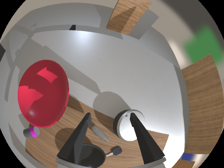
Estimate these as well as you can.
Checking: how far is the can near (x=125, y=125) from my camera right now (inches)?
5.8 inches
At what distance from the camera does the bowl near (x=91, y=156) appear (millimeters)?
121 millimeters
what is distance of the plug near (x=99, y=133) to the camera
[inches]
5.5 inches
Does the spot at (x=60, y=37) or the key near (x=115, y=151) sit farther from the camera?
the spot at (x=60, y=37)
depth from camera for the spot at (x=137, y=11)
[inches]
39.5 inches
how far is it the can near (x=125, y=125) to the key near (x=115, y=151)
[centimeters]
9.3 centimeters
